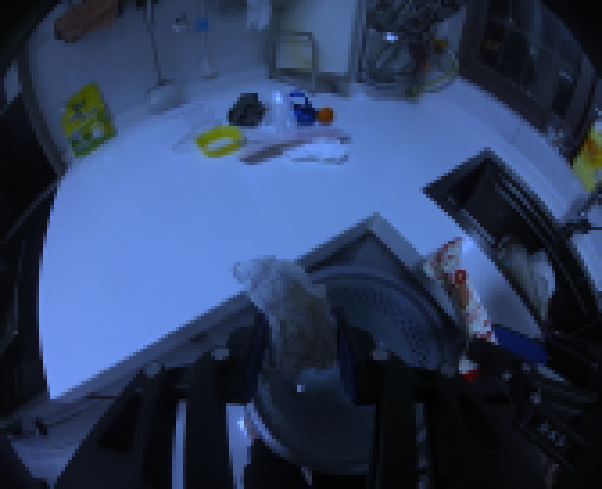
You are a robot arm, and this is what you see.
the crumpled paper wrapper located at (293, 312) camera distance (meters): 0.100
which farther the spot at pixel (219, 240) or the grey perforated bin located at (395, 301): grey perforated bin located at (395, 301)
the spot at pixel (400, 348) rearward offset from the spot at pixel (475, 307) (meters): 0.218
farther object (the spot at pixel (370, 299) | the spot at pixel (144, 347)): spot at pixel (370, 299)
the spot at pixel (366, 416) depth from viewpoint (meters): 0.344
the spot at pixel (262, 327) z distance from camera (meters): 0.096
